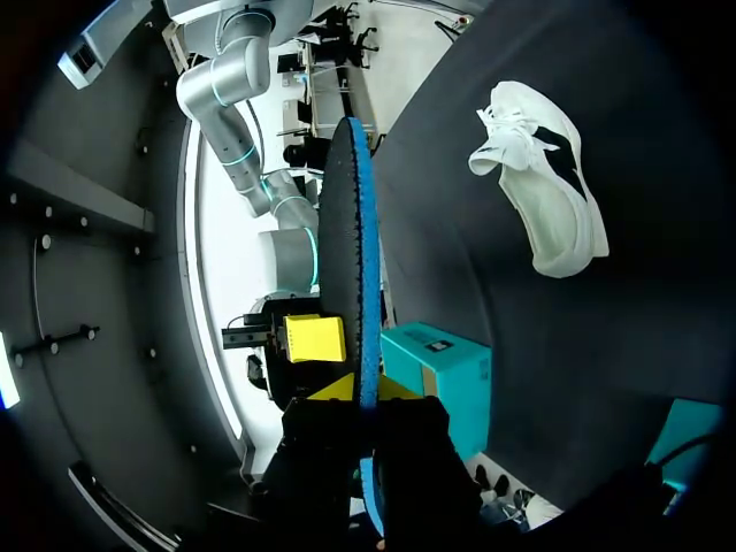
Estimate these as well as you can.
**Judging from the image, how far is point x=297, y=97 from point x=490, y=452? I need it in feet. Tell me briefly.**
Point x=490, y=452 lies at a distance from point x=297, y=97 of about 15.0 feet.

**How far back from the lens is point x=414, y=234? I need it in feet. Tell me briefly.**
In camera coordinates, point x=414, y=234 has a depth of 2.3 feet.

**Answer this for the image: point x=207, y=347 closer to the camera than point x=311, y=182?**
yes

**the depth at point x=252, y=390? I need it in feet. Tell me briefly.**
The depth of point x=252, y=390 is 9.7 feet.

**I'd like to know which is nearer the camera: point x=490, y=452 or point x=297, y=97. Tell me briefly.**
Comparing point x=490, y=452 and point x=297, y=97, the smaller distance from the camera belongs to point x=490, y=452.

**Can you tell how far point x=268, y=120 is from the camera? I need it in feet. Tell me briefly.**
From the lens, point x=268, y=120 is about 9.6 feet away.

